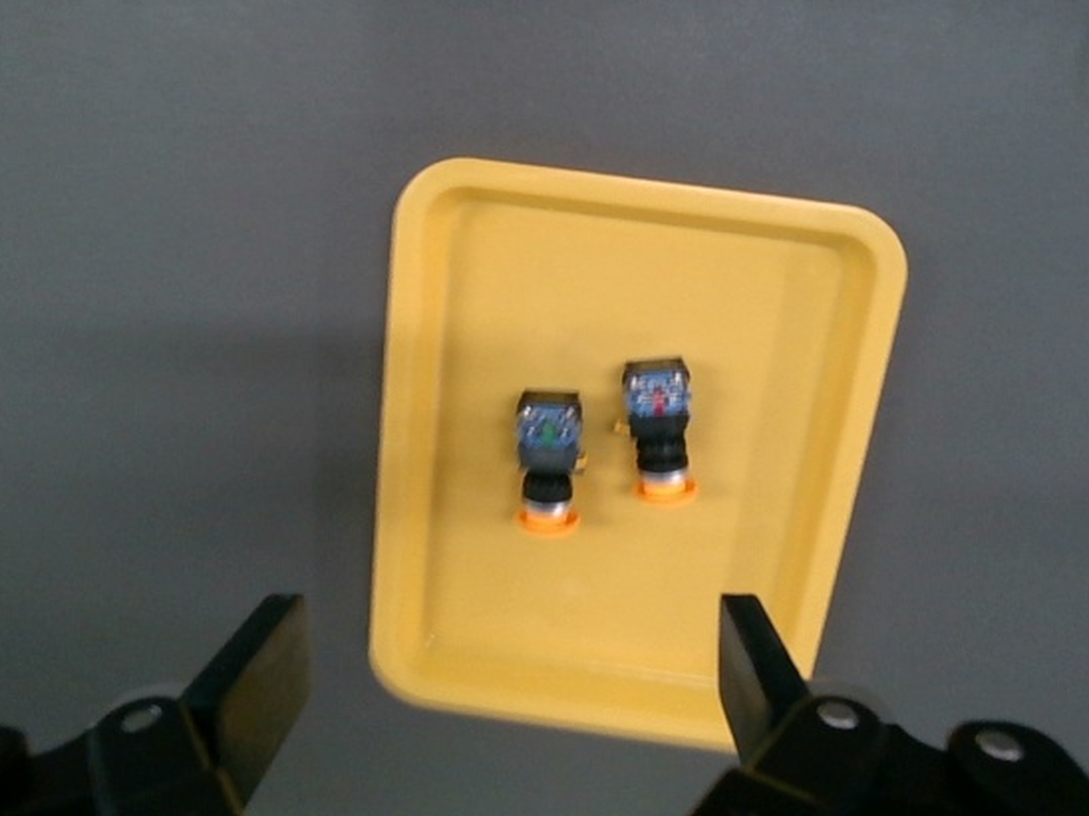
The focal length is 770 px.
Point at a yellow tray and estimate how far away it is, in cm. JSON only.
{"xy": [535, 274], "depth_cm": 43.0}
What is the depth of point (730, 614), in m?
0.139
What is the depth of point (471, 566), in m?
0.481
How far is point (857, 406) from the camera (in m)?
0.411
